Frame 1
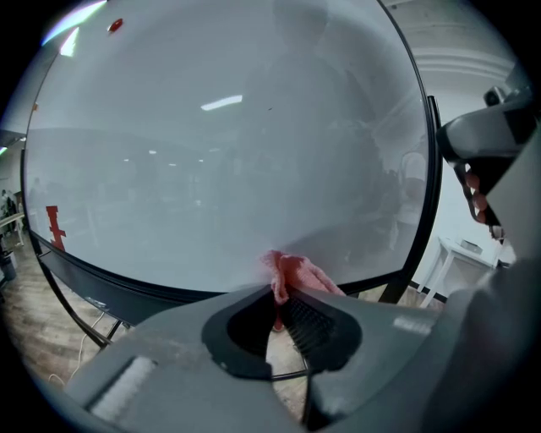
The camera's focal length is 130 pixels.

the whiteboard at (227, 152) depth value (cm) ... 8.6
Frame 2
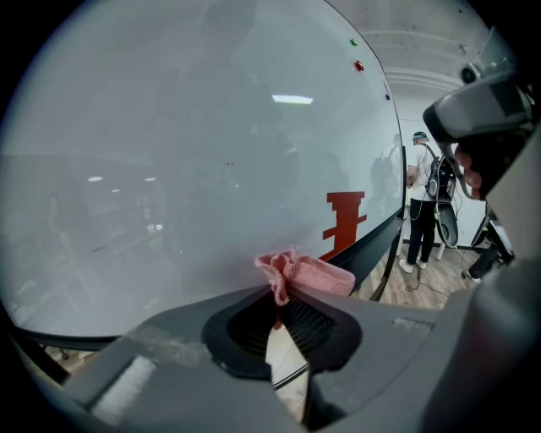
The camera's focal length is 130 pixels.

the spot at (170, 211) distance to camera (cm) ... 6.5
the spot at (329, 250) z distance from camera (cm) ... 15.0
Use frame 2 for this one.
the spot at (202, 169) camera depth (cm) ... 7.0
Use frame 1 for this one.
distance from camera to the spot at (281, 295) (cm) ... 9.4
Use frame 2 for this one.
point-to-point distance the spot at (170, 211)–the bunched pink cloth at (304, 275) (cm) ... 11.2
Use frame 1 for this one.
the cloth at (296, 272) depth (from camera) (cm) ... 10.7
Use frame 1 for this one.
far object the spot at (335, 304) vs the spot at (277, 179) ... spot at (277, 179)
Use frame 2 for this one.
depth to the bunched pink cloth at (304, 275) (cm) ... 10.5
